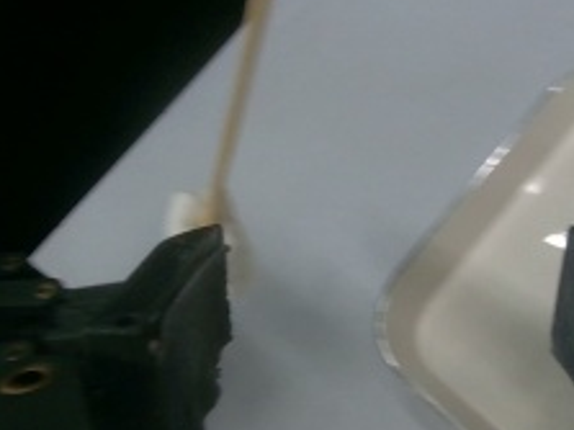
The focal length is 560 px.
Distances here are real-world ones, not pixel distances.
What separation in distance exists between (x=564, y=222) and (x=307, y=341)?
0.116m

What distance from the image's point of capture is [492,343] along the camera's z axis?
0.615 ft

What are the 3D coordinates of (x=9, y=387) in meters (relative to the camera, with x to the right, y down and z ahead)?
(-0.034, 0.021, 0.071)

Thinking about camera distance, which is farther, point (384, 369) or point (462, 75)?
point (462, 75)

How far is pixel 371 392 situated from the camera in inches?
8.21

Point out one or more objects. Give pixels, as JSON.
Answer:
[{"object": "marshmallow", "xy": [194, 215]}]

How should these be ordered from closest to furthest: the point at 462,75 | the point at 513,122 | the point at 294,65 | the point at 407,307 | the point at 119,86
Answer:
1. the point at 407,307
2. the point at 513,122
3. the point at 462,75
4. the point at 294,65
5. the point at 119,86

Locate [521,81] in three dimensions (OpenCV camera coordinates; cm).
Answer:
(10.8, -6.2, 25.1)

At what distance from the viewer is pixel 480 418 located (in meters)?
0.174

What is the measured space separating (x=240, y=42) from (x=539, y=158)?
1.020ft

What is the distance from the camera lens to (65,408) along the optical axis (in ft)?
0.215

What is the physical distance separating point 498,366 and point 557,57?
0.484 feet

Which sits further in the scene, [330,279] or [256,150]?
[256,150]

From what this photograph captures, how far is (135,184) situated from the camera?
17.08 inches

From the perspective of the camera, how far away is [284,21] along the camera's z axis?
0.435 meters

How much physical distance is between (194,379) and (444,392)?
12.3 centimetres

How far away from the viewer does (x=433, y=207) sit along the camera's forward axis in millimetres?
241

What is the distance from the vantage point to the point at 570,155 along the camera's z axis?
21.0cm
